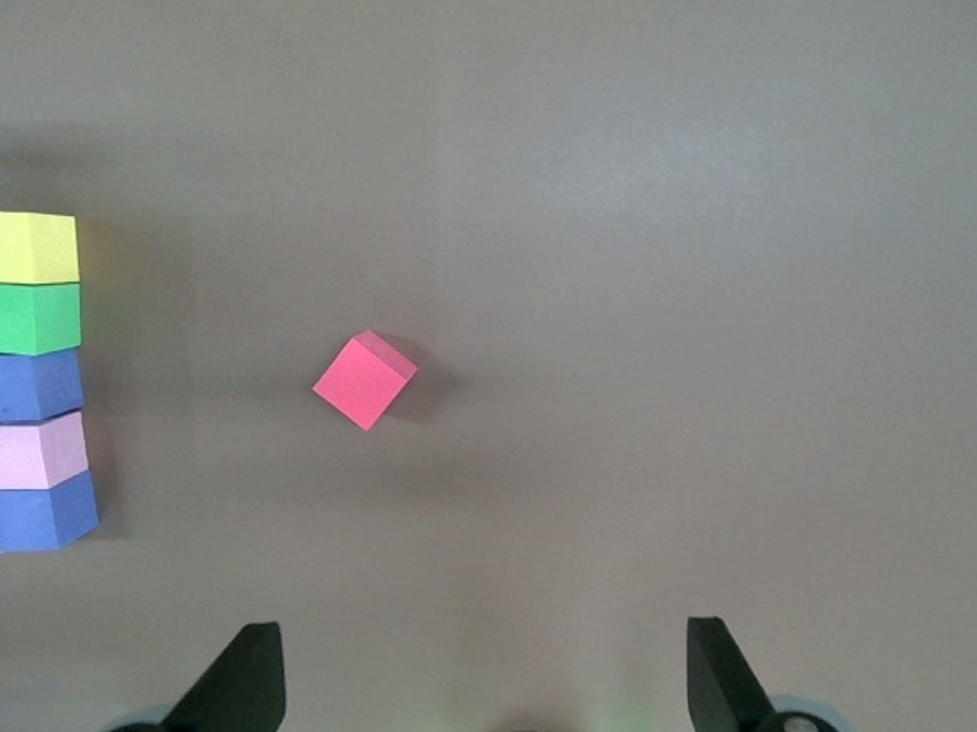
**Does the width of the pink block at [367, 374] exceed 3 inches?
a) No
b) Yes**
a

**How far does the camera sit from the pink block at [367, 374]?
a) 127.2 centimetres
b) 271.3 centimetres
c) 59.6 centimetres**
c

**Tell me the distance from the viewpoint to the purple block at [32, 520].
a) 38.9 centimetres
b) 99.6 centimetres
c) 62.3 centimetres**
c

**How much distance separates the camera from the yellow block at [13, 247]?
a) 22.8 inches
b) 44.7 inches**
a

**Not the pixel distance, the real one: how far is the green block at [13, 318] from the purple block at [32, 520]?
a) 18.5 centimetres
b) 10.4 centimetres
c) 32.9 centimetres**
a

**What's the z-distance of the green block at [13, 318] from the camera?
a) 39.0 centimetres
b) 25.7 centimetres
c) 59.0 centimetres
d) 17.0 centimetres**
c

